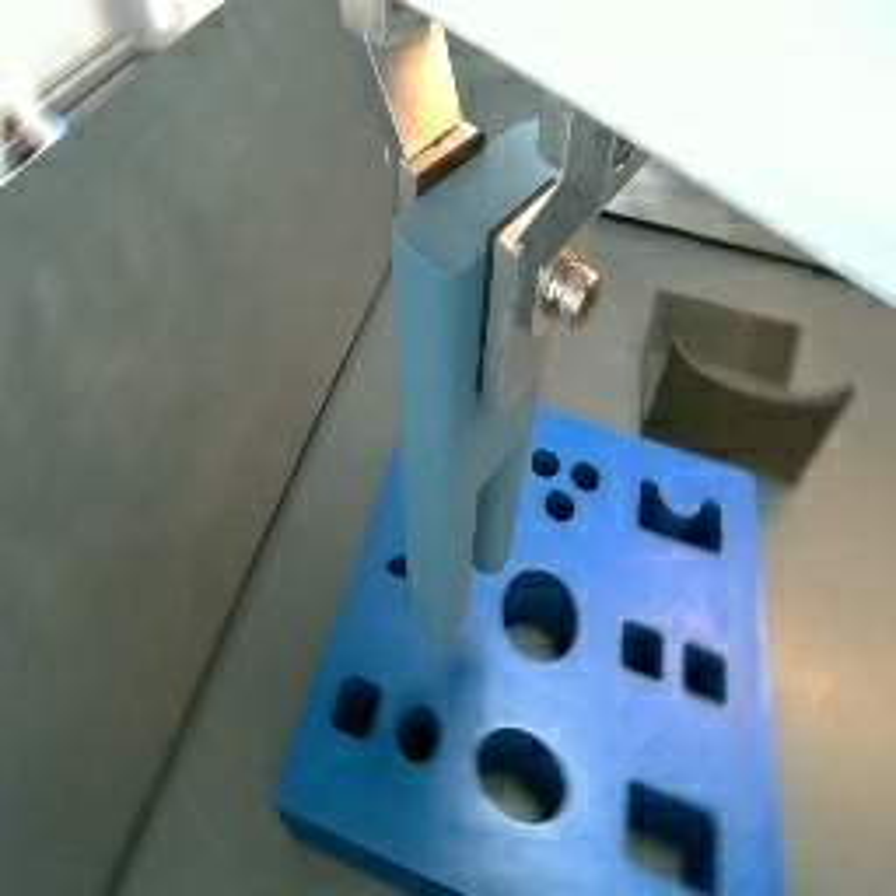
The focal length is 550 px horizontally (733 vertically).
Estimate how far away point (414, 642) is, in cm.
29.4
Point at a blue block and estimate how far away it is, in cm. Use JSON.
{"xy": [610, 684], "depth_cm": 28.4}
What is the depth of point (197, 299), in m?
0.366
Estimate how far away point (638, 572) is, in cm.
31.8
